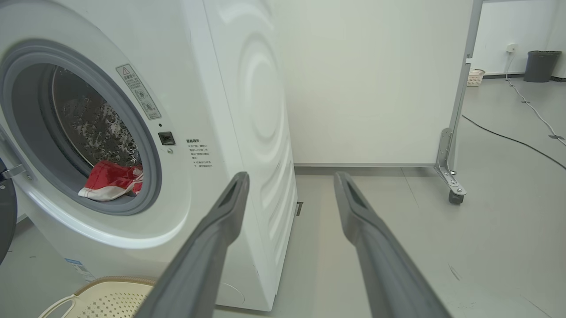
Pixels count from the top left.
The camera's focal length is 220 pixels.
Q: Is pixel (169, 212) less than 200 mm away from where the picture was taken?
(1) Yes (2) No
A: (2)
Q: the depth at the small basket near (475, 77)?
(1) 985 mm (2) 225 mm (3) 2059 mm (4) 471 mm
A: (3)
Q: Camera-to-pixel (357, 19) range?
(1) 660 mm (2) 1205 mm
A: (1)
